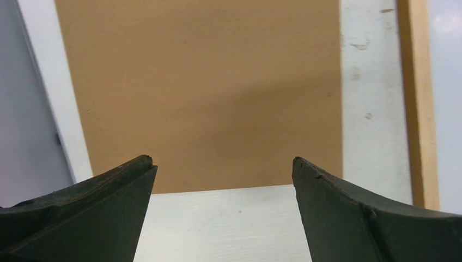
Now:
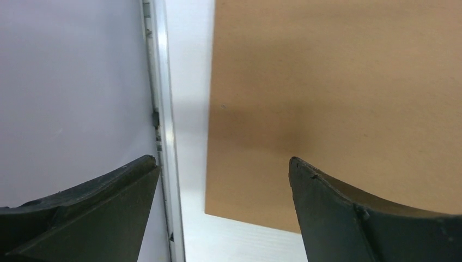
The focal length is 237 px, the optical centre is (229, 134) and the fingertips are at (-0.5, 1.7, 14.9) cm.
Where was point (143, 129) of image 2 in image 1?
[47, 148]
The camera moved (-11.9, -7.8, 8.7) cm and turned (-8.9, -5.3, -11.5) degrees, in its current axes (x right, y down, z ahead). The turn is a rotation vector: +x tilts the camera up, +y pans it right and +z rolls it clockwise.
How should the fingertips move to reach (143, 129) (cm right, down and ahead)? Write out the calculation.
In image 1: (47, 148)
Lens distortion: small
With the camera's turn undone = (47, 148) rotated by (8.9, 5.3, 11.5) degrees = (82, 79)
Shift in x = 82 - 143 = -61 px
Pixels from centre = 82 - 229 = -147 px
Depth = (focal length * move right - pixels from centre * move ahead) / shift = (237 * (-11.9) - (-147) * 8.7) / (-61) = (-2820.3 - (-1278.9)) / (-61) = -1541.4 / (-61) = 25.3 cm
Right of the camera: about -9.3 cm
Down from the camera: about -0.5 cm
Offset = (right, down, depth) - fingertips = (-9.3, -0.5, 25.3) - (-0.5, 1.7, 14.9) = (-8.8, -2.2, 10.4) cm
Would the fingertips close on that exact spot? no
